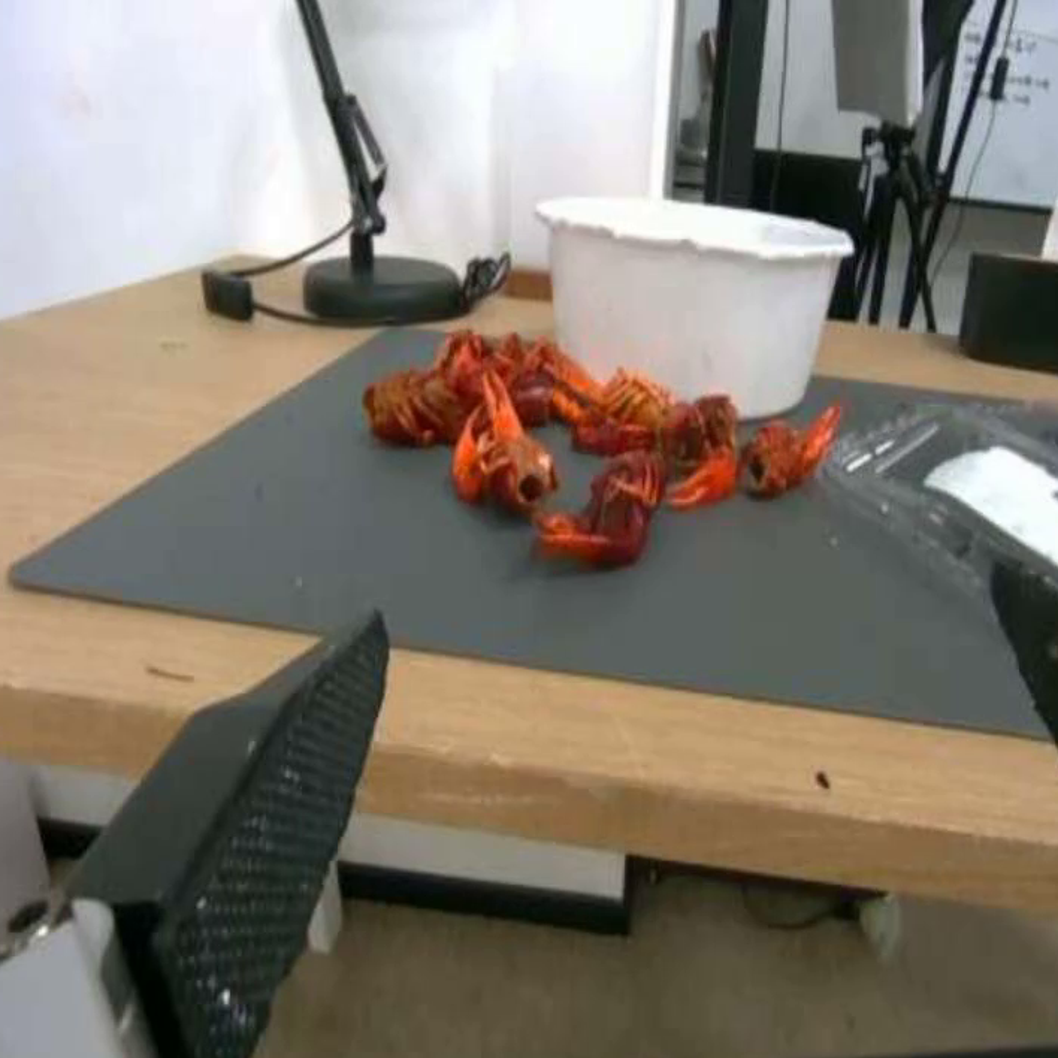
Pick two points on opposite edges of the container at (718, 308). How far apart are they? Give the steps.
True span: about 18.3 cm
Edge pixels: (551, 279), (820, 327)
Span in the image = sqrt((820 - 551)^2 + (327 - 279)^2) = 273 px
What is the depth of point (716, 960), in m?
1.148
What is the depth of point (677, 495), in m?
0.372
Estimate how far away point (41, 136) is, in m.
0.805
